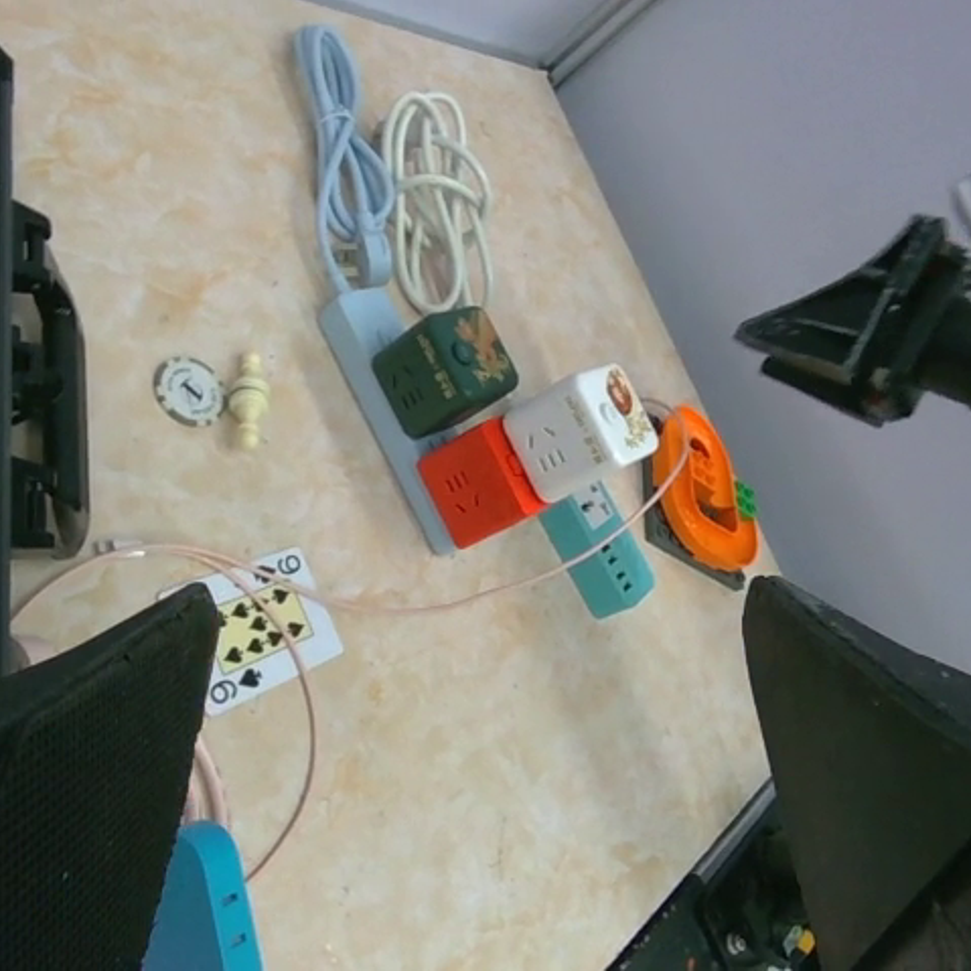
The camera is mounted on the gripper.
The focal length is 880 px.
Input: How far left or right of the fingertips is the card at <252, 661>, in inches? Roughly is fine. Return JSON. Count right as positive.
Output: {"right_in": -5}
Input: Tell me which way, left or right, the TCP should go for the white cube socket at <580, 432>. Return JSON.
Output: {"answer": "right"}
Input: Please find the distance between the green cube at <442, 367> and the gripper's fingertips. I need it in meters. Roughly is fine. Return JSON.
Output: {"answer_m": 0.35}
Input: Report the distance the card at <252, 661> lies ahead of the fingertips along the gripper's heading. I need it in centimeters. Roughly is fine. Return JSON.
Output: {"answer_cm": 13}
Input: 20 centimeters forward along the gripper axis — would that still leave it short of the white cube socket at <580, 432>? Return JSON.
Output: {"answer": true}
